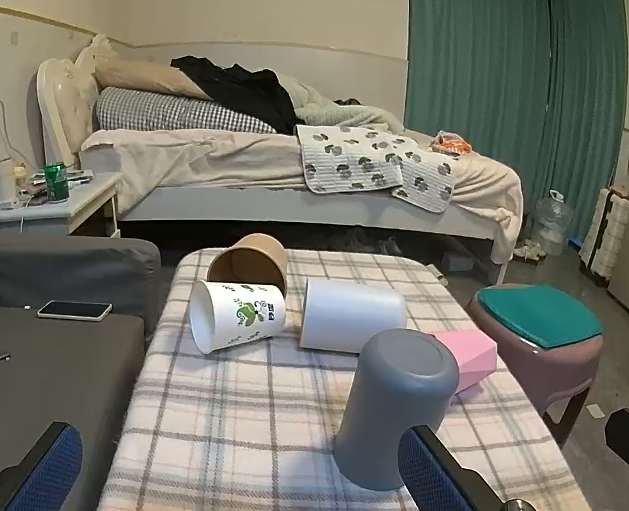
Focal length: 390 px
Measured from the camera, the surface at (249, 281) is 441 millimetres away.
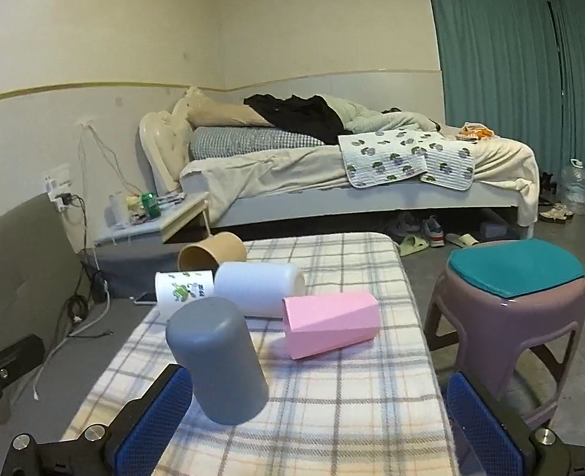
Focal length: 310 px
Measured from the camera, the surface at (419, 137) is 1473 millimetres away.
